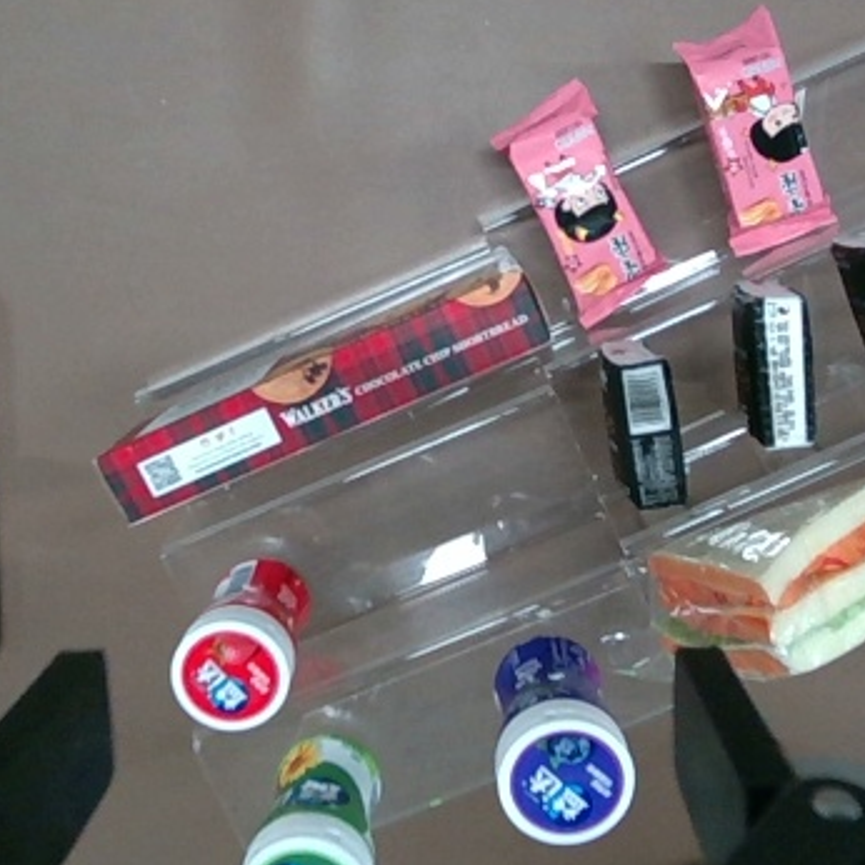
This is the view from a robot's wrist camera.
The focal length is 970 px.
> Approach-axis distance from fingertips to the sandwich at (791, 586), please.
201 millimetres or so.
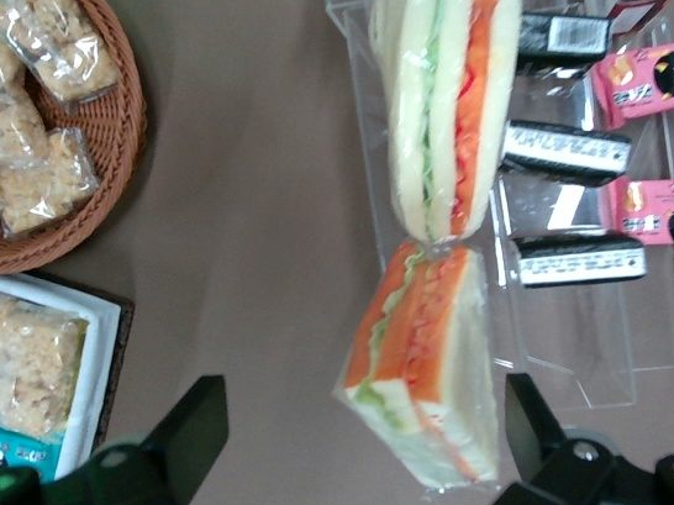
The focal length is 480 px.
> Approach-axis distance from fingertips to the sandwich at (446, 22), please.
51 millimetres or so.
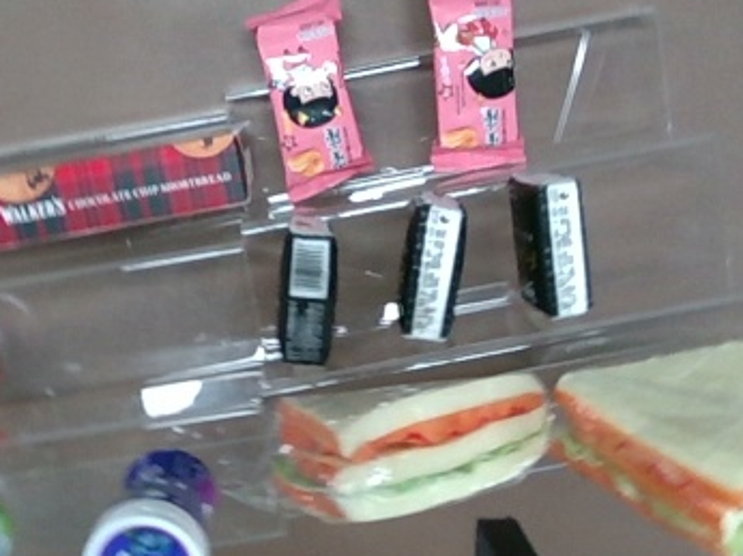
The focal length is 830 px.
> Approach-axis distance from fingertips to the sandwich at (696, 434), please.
208 millimetres or so.
